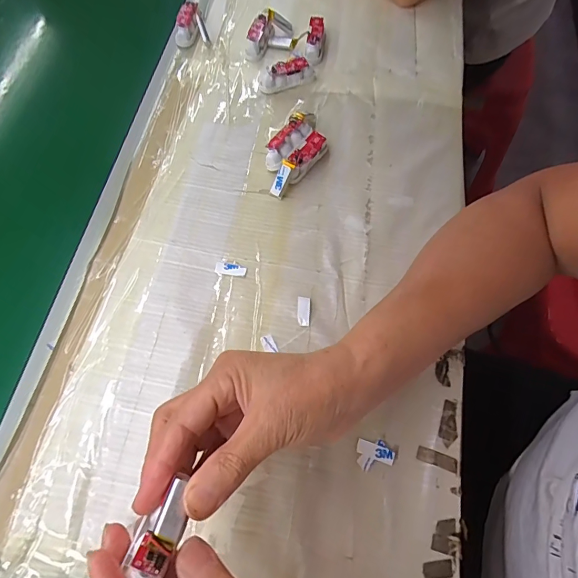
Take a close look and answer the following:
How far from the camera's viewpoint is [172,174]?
0.399 metres

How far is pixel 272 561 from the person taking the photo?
27.1 centimetres

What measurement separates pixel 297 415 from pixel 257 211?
220 mm

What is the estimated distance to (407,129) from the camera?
1.386ft

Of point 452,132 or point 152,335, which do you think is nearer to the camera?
point 152,335

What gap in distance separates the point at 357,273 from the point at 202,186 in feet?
0.565

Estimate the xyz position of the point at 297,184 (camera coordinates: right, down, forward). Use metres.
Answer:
(0.008, -0.101, 0.397)

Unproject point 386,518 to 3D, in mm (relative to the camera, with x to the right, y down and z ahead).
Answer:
(67, 158, 281)

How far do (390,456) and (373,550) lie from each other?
0.061 m

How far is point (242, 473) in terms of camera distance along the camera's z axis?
0.689 feet

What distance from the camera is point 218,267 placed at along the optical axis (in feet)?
1.181

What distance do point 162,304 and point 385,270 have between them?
194 millimetres

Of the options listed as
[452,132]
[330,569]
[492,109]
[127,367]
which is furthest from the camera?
[492,109]

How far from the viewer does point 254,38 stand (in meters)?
0.460

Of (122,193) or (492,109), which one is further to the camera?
(492,109)

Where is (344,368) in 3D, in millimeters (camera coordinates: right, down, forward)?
(33, 47, 241)

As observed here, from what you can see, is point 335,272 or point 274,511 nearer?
point 274,511

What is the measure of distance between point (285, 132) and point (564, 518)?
40.3 cm

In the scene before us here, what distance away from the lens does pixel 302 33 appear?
0.467 meters

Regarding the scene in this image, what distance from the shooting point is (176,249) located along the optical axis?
1.204 ft

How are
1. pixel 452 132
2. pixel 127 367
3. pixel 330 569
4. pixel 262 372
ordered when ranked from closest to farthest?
pixel 262 372, pixel 330 569, pixel 127 367, pixel 452 132

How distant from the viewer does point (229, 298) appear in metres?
0.349

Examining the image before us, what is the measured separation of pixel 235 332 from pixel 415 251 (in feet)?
0.567
